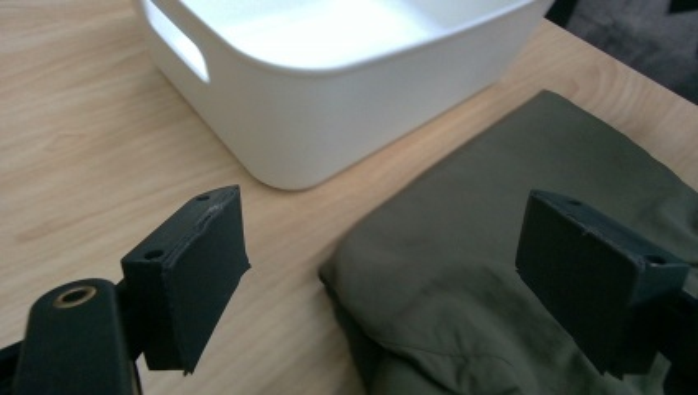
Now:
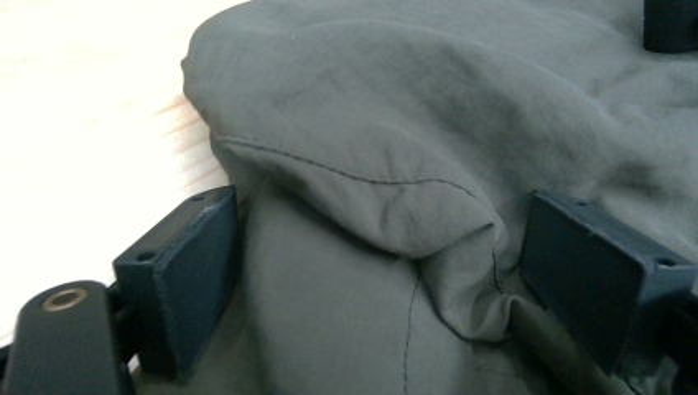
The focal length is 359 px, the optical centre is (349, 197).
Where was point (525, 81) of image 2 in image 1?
hidden
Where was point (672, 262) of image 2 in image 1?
on the gripper
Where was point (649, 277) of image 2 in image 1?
on the gripper
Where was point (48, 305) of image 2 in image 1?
on the gripper
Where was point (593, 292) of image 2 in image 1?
on the gripper
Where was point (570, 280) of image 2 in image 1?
on the gripper
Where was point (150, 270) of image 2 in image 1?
on the gripper
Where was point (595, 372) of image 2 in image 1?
on the gripper
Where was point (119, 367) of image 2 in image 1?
on the gripper
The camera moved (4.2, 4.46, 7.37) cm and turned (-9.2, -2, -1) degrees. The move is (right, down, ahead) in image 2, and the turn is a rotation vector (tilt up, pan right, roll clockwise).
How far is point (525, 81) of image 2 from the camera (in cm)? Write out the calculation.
Same point in image 1: hidden, so can't triangulate
Depth ≈ 9.2 cm
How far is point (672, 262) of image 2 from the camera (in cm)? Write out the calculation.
Same point in image 1: it moves with the camera, so can't triangulate
Depth ≈ 6.2 cm
